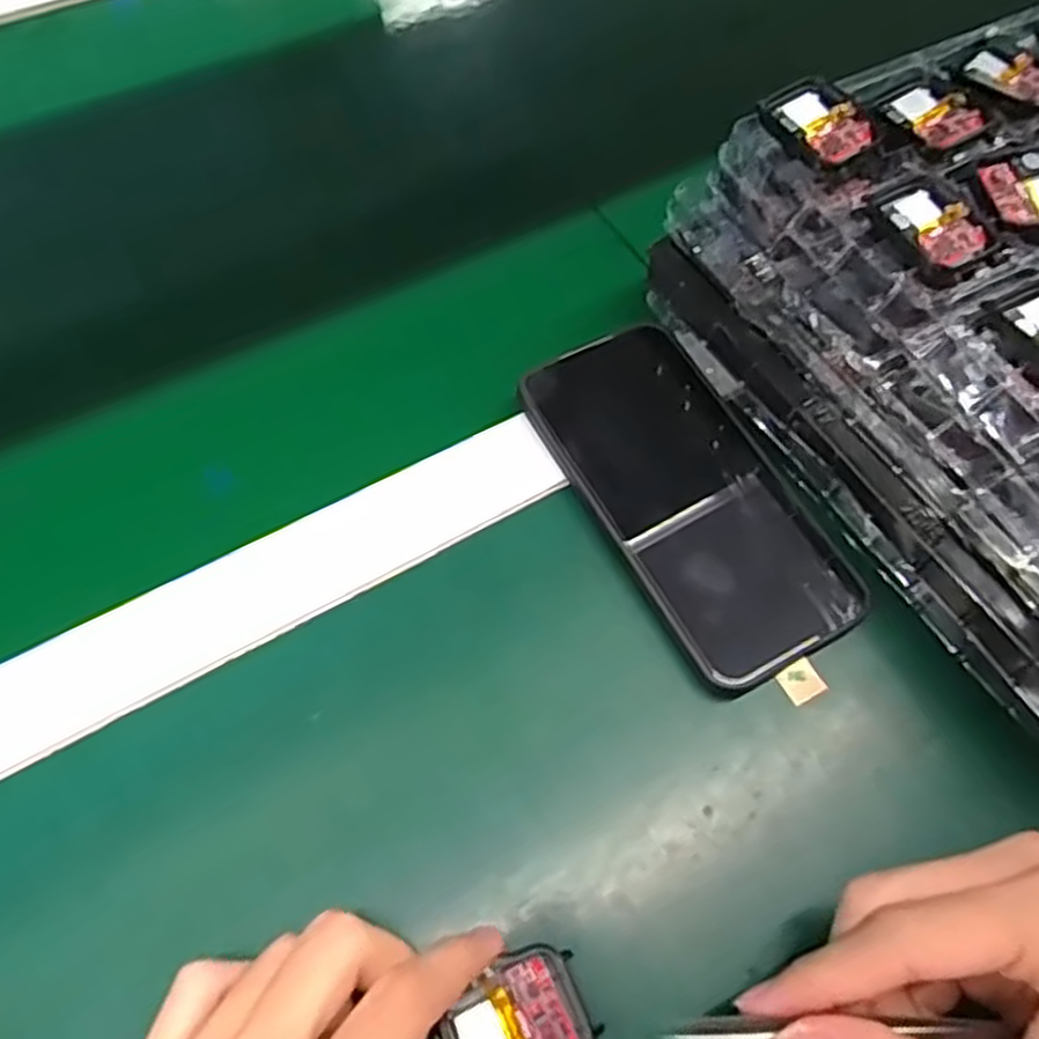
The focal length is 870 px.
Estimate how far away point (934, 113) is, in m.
0.350
